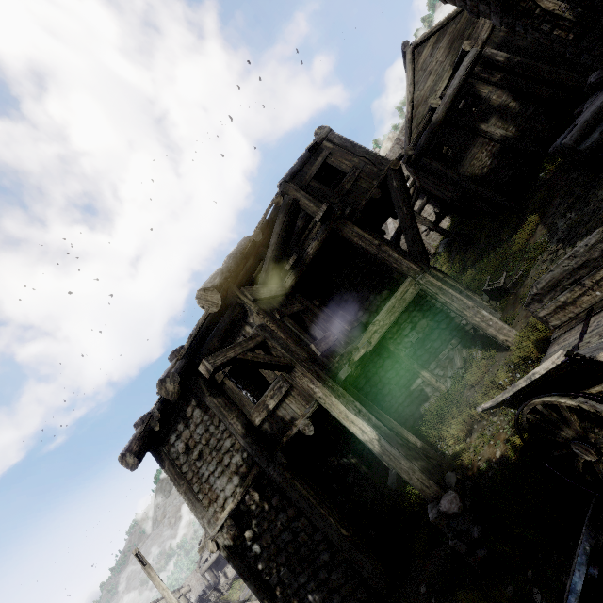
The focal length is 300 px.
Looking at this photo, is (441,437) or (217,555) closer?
(441,437)

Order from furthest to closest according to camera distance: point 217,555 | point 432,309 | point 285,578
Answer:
point 217,555
point 432,309
point 285,578

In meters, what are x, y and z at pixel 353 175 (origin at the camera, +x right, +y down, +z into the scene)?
(1.73, -4.17, 10.00)

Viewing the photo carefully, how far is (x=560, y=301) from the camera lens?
13.3 ft

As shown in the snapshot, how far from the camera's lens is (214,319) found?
8.71 m

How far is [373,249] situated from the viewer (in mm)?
7746

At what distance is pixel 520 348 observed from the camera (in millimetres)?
6004

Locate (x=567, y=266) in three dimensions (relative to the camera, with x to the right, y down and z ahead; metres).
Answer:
(3.30, -0.44, 3.73)

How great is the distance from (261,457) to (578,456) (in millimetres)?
5291

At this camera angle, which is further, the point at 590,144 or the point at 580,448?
the point at 590,144

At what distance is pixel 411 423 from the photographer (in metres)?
9.96

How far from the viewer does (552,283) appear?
13.1ft

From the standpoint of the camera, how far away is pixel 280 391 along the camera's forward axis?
630 centimetres

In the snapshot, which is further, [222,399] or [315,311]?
[315,311]

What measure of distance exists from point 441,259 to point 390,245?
19304 mm

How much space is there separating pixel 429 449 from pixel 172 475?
6.24 meters

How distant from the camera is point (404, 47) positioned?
15359 millimetres

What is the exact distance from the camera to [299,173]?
426 inches

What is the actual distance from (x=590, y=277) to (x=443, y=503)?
3377mm

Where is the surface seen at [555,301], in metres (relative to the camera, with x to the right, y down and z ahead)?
(3.44, -0.01, 4.09)

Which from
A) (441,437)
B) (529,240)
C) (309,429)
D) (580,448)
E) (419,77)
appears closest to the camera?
(580,448)

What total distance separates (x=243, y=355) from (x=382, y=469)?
10.6 meters

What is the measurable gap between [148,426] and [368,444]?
6358 millimetres
